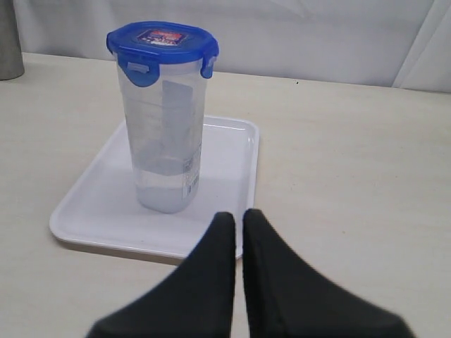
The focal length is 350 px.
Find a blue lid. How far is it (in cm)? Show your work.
Pixel: (143, 45)
Opposite edges: (117, 57), (217, 44)
Apparent size = √((217 - 117)² + (57 - 44)²) = 101 px
Real size ≈ 8.1 cm
Distance from the camera = focal length · real size / apparent size = 350 · 8.1 / 101 = 28.1 cm
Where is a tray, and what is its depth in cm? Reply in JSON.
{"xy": [101, 214], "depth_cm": 37.0}
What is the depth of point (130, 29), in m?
0.292
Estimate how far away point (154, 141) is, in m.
0.317
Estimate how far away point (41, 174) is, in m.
0.416
